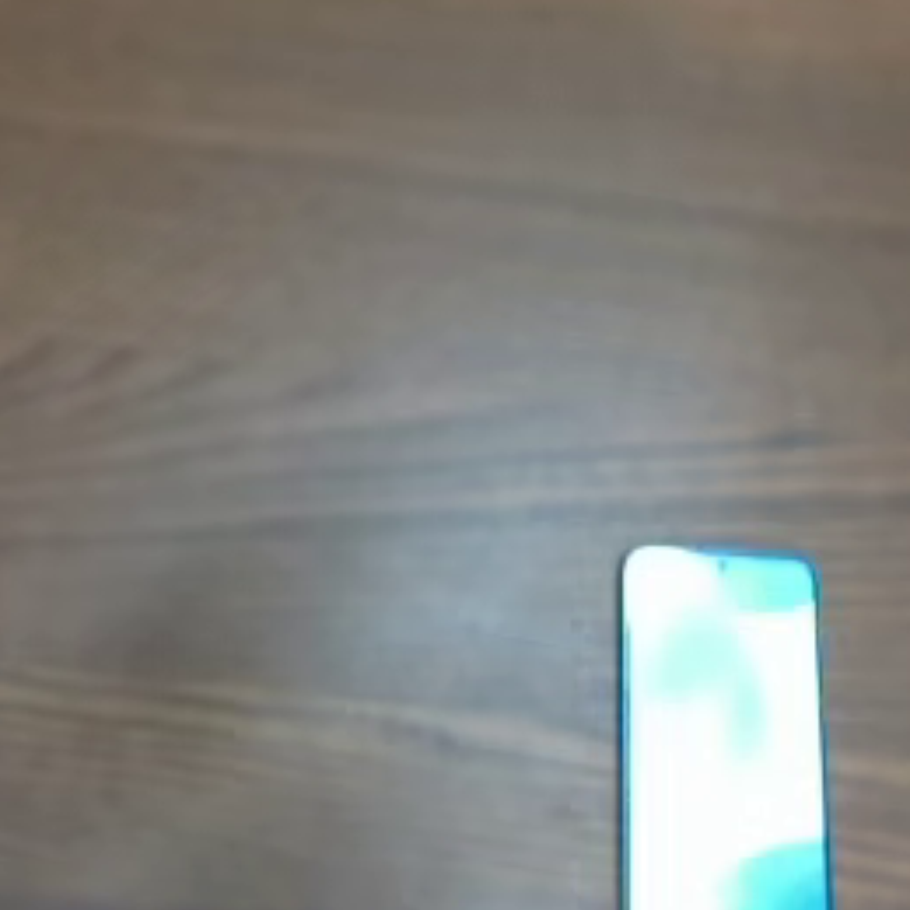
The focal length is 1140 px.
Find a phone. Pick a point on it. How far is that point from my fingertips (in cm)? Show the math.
Where the fingertips would meet: pixel (450, 772), depth ≈ 9.5 cm
Phone: pixel (726, 768), depth ≈ 41.1 cm
Ahead = object depth - fingertip depth = 41.1 - 9.5 = 31.6 cm
Right of the fingertips ≈ 9.7 cm
Down from the fingertips ≈ 11.1 cm
Straight-line distance = sqrt(ahead^2 + right^2 + down^2) = sqrt(31.6^2 + 9.7^2 + 11.1^2) = 34.9 cm
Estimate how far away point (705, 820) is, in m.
0.406
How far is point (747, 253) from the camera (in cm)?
47.7
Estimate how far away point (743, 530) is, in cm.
44.4
